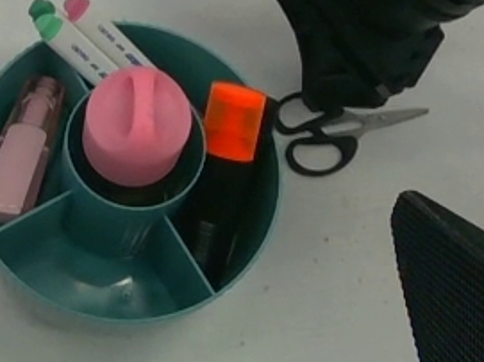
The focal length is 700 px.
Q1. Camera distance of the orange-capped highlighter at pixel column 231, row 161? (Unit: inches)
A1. 12.9

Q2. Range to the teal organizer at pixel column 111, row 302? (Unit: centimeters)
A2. 37.3

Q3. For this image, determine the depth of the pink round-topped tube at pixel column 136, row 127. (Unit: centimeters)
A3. 26.0

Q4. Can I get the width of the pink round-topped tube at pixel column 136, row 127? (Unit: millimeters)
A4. 41

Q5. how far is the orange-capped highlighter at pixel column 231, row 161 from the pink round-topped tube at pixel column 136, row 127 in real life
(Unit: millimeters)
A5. 78

